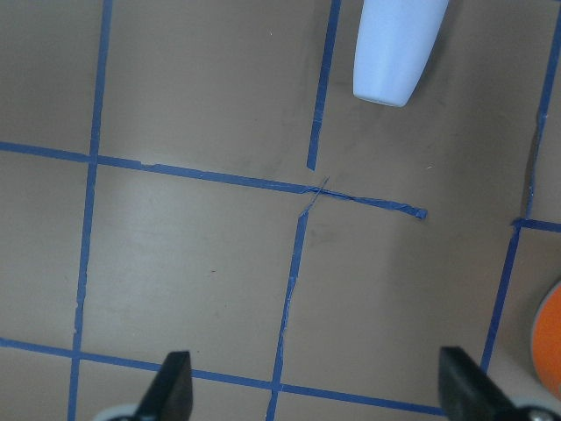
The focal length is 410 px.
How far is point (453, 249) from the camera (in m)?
0.461
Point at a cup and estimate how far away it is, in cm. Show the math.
Location: (394, 47)
Edge pixels: (357, 41), (430, 55)
Size in pixels = √((430 − 357)² + (55 − 41)²) = 74 px
Physical size ≈ 7.0 cm
Depth = focal length × physical size / size in pixels = 410 × 7.0 / 74 = 38.8 cm
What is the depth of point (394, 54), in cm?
37.5
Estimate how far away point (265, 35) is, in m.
0.438
